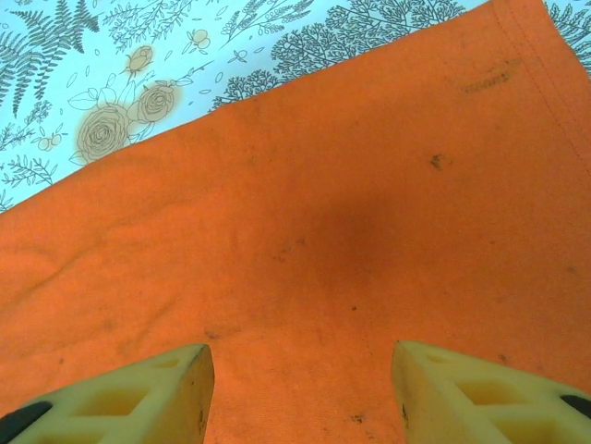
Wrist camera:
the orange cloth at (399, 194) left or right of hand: right
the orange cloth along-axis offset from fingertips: 9.4 cm
